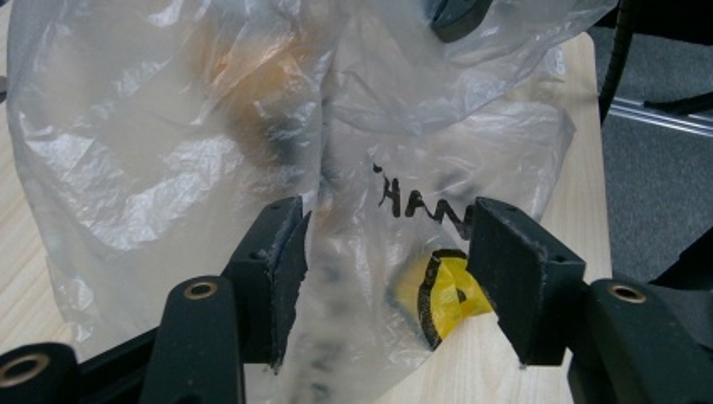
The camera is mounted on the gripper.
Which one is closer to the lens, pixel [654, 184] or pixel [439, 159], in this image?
pixel [439, 159]

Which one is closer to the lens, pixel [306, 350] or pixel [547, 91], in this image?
pixel [306, 350]

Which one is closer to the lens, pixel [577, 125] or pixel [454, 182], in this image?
pixel [454, 182]

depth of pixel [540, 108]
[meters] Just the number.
0.283

